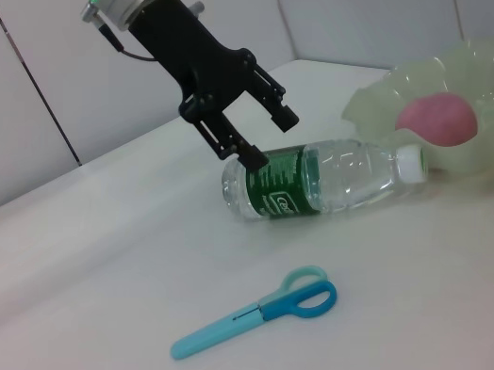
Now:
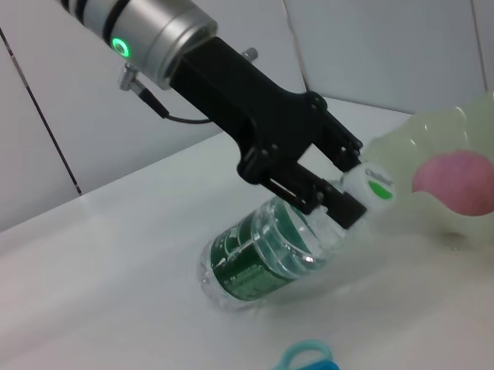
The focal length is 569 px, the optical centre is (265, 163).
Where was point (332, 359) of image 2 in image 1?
[328, 279]
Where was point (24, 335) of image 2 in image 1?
[42, 288]
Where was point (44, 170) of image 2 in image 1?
[44, 143]
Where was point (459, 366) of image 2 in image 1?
[441, 275]
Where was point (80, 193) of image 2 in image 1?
[80, 163]
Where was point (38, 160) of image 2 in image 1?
[37, 134]
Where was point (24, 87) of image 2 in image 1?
[19, 62]
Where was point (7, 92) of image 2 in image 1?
[3, 68]
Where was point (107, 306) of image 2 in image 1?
[117, 257]
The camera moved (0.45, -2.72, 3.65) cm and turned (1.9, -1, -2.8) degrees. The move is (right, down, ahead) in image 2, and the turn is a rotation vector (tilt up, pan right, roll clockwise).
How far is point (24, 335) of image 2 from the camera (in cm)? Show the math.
Match in image 1: (42, 288)
Lens distortion: small
Corrected for the turn = (42, 288) rotated by (-1.9, 1, 2.8) degrees = (45, 296)
Parallax in y = 296 − 335 = -39 px
Pixels from centre = 296 − 163 = 133 px
Depth = (focal length × move down − pixels from centre × move ahead) / parallax = (569 × (-2.72) − 133 × 3.65) / (-39) = (-1547.68 − 485.45) / (-39) = -2033.13 / (-39) = 52.1 cm
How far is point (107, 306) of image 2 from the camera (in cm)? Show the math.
Match in image 1: (117, 257)
Lens distortion: small
Corrected for the turn = (117, 257) rotated by (-1.9, 1, 2.8) degrees = (122, 269)
Parallax in y = 269 − 306 = -37 px
Pixels from centre = 269 − 163 = 106 px
Depth = (focal length × move down − pixels from centre × move ahead) / parallax = (569 × (-2.72) − 106 × 3.65) / (-37) = (-1547.68 − 386.9) / (-37) = -1934.58 / (-37) = 52.3 cm
